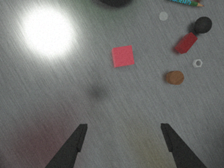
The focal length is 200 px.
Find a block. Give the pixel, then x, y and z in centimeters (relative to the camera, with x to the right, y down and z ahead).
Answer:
(122,56), at (2.4, -6.2, 43.9)

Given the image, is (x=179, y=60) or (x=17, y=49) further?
(x=179, y=60)

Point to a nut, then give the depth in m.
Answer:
(195, 65), 0.486 m

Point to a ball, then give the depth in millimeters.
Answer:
(203,24), 456 millimeters

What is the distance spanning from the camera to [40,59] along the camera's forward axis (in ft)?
1.532

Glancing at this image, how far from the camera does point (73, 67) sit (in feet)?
1.553

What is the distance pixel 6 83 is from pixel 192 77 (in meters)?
0.447

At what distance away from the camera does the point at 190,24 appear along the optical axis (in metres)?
0.492

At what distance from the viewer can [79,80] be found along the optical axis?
47.6 cm

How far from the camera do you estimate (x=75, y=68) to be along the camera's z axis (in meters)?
0.474

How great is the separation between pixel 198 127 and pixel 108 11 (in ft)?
1.203

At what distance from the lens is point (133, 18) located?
18.90 inches

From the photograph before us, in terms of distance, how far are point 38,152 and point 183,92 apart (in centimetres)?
38.3

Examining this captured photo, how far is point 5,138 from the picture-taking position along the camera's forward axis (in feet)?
1.535

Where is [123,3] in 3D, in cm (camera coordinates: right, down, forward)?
(2.8, -19.2, 47.7)

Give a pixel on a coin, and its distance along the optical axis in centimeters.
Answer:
[163, 16], 48.3 centimeters

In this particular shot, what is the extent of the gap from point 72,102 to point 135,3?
0.928 ft

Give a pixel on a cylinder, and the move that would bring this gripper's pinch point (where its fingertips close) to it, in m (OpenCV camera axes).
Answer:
(175, 77), offset (0.139, -0.050, 0.296)

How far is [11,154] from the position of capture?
0.471 m

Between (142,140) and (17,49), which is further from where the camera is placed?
(142,140)

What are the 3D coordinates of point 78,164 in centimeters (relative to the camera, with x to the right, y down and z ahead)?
(-8.2, 19.5, 48.4)
